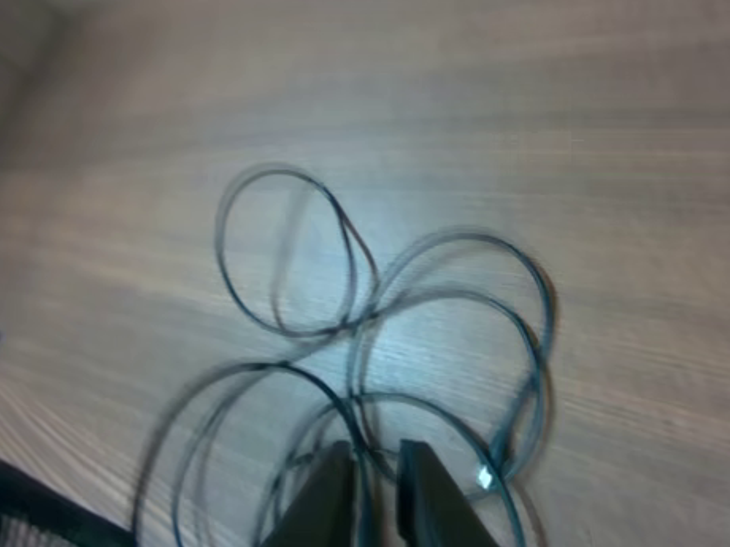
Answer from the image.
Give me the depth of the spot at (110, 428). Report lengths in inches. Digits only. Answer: 16
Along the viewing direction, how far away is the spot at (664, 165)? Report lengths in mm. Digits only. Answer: 253
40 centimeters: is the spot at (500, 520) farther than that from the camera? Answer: nope
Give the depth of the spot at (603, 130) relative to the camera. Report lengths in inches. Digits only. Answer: 11
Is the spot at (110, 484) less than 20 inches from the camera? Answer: yep
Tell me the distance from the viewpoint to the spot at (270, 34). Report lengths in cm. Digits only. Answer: 48
